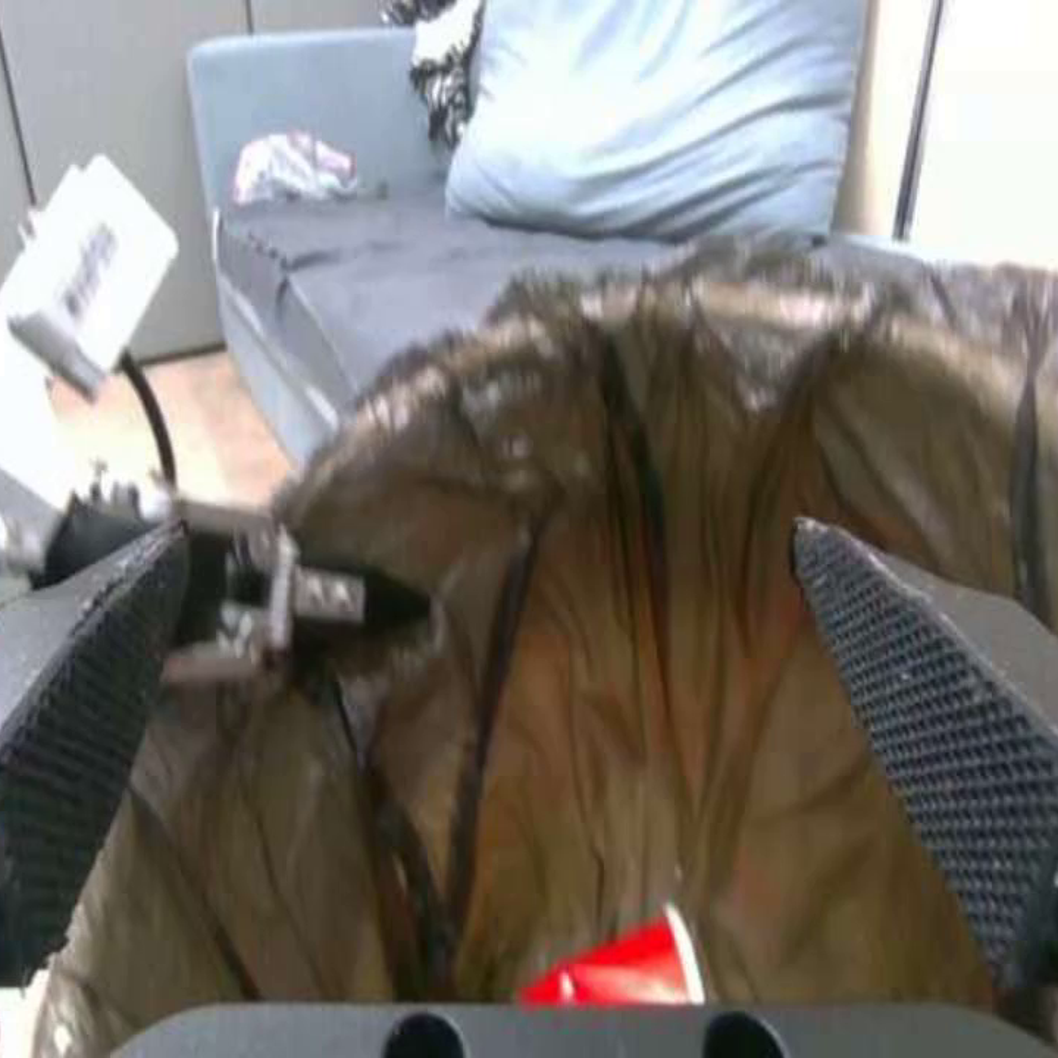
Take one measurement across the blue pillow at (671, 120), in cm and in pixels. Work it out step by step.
True span ≈ 57.8 cm
Edges: (470, 120), (850, 120)
Span in pixels = 850 - 470 = 380 px
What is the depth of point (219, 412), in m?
1.518
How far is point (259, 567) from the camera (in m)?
0.201
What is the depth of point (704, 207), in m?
0.961
